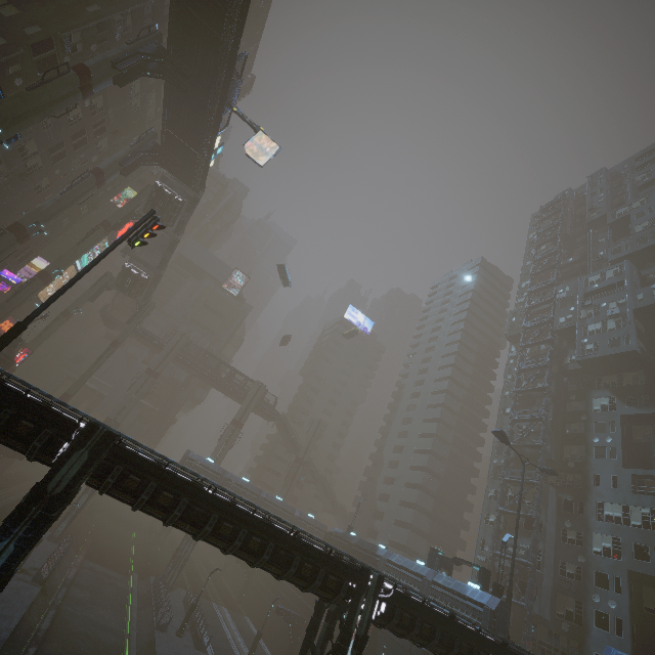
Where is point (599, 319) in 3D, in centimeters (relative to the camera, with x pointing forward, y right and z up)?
(4156, 3448, 97)

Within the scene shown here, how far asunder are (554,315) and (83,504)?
2618 inches

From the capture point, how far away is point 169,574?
3934cm

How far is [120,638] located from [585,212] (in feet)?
285

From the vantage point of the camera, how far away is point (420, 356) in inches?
3012

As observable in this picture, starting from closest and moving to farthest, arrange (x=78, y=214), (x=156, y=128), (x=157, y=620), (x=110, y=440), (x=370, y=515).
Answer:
(x=110, y=440) → (x=157, y=620) → (x=78, y=214) → (x=156, y=128) → (x=370, y=515)

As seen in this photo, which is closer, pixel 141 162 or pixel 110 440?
pixel 110 440

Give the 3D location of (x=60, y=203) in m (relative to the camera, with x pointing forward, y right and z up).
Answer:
(30.17, -24.56, 11.46)

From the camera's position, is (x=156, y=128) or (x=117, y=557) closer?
(x=117, y=557)

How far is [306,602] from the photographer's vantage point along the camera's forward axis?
37.8m

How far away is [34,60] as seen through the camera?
84.0ft

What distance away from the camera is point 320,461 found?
7700 cm

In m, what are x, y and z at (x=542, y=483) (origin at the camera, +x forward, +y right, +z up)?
(36.28, 23.87, -17.29)

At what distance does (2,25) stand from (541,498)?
63162 mm

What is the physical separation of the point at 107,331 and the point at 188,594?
5134cm

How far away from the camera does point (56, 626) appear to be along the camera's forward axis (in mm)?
24844

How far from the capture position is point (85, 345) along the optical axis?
2854 inches

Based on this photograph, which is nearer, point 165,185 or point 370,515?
point 165,185

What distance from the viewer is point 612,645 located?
2662 cm

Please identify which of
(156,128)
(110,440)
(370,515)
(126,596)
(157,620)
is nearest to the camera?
(110,440)

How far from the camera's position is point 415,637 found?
15500 millimetres

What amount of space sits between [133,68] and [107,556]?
55.9 metres

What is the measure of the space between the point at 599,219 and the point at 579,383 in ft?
103
